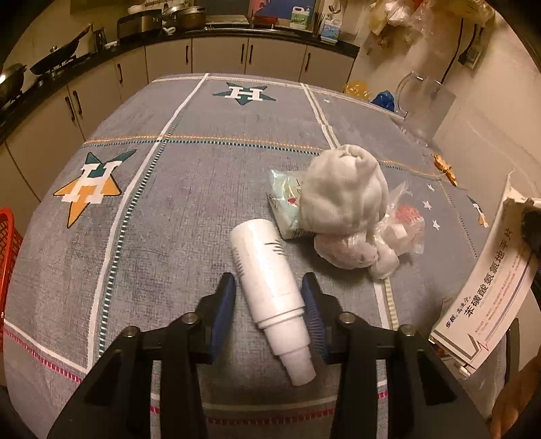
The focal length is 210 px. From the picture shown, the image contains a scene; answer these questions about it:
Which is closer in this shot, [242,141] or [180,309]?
[180,309]

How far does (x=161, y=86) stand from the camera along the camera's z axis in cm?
30.0

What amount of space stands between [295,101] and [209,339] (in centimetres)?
35.7

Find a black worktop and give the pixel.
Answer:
(216, 34)

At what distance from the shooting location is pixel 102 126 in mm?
208

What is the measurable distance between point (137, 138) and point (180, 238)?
0.158 meters

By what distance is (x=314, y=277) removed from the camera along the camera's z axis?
4.49 inches

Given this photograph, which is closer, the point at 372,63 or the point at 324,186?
the point at 324,186

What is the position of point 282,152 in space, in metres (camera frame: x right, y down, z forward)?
(0.015, -0.078, 0.214)

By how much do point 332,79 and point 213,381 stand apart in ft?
5.124

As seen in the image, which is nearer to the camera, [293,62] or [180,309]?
[180,309]

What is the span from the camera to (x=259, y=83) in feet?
1.122

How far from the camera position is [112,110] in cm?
80.0

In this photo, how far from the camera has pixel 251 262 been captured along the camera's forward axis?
11.4cm

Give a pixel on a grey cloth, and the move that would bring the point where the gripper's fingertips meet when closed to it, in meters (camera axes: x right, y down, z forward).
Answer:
(162, 209), offset (-0.084, -0.046, 0.019)

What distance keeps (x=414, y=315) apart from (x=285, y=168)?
7.14 inches

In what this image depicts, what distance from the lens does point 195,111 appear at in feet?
0.806

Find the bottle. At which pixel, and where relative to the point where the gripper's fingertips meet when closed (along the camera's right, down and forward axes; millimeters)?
(270, 297), offset (1, 3, -28)

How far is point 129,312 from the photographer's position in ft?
0.334

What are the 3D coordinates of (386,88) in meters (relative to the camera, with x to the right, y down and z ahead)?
(0.572, -0.660, 0.722)
